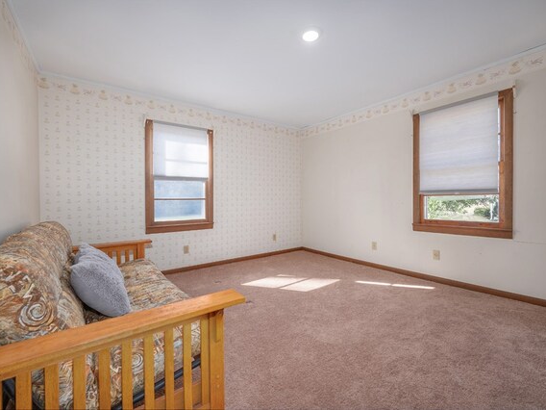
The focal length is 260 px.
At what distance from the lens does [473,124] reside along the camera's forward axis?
9.23ft

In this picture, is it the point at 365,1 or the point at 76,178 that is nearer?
the point at 365,1

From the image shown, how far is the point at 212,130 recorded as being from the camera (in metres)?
3.87

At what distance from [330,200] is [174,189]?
8.21ft

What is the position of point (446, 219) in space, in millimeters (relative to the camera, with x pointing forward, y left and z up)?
(3106, -2090, -179)

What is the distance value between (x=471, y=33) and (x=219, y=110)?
3028mm

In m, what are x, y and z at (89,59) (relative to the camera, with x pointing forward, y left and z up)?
(2.51, 1.77, 1.41)

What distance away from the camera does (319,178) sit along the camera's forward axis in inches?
183

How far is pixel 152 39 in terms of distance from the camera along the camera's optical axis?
2194 mm

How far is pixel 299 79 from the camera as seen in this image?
2928mm

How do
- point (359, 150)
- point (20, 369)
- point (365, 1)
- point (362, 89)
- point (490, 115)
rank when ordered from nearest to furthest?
point (20, 369) → point (365, 1) → point (490, 115) → point (362, 89) → point (359, 150)

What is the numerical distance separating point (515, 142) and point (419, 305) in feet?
6.11

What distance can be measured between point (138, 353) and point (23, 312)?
0.44 metres

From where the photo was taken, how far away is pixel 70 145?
9.55 ft

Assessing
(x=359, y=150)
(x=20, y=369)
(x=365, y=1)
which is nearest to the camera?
(x=20, y=369)

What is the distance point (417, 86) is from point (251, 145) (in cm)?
247

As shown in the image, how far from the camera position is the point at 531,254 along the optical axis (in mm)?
2476

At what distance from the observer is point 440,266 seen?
10.2ft

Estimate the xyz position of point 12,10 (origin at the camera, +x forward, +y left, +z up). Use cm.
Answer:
(185, 185, 138)

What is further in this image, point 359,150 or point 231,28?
point 359,150

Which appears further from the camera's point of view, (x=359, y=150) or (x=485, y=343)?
(x=359, y=150)

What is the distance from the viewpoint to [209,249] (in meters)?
3.90

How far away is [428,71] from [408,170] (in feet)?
3.80
